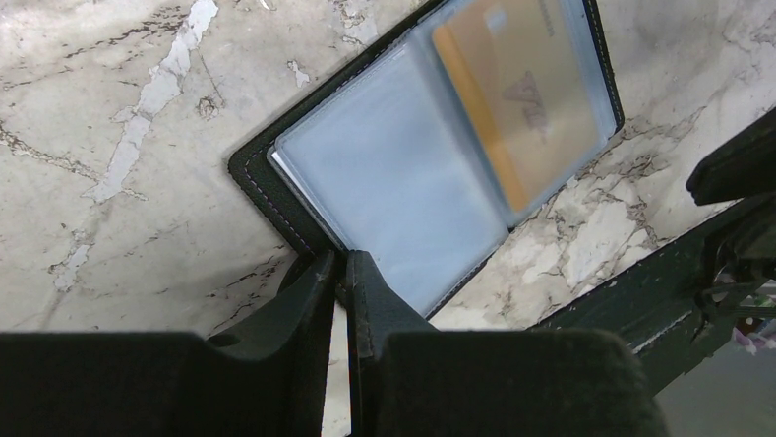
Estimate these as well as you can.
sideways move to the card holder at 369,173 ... 0.010 m to the right
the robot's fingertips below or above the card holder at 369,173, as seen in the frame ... below
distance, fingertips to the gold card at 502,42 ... 0.098 m
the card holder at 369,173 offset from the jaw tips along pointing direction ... 0.021 m
